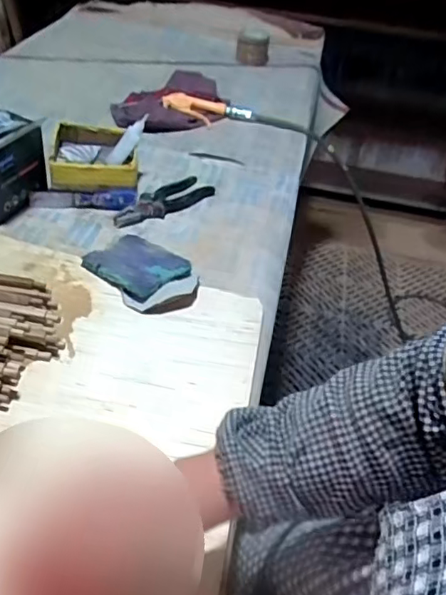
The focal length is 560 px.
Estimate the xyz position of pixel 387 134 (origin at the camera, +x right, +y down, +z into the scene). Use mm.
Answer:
(570, -564, 1956)

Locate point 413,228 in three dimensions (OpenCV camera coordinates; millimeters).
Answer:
(683, -247, 2032)

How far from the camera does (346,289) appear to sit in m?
1.834

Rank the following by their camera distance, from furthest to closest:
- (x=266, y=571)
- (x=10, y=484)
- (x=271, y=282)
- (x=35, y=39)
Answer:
(x=35, y=39)
(x=271, y=282)
(x=266, y=571)
(x=10, y=484)

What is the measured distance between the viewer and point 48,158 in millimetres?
855

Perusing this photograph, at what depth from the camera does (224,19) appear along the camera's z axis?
1.434m

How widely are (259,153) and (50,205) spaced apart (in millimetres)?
406

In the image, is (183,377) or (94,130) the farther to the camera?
(94,130)

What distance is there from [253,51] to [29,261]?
84.9 cm

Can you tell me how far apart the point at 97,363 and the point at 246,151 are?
1.856ft

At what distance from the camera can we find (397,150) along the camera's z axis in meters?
1.848

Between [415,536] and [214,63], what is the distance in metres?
1.279

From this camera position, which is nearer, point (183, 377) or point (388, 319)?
point (183, 377)

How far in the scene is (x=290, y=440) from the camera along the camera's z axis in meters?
0.370

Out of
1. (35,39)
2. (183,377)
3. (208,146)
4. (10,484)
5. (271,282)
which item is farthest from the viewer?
(35,39)

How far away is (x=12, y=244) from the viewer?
30.56 inches

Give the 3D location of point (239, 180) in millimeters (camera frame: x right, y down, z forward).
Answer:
(27, -203, 969)

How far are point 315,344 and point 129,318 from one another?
106.9cm

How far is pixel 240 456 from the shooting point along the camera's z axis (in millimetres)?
377

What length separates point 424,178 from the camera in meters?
1.958

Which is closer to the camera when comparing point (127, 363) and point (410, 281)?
point (127, 363)

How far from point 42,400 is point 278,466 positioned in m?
0.325

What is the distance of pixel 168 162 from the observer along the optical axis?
39.54 inches
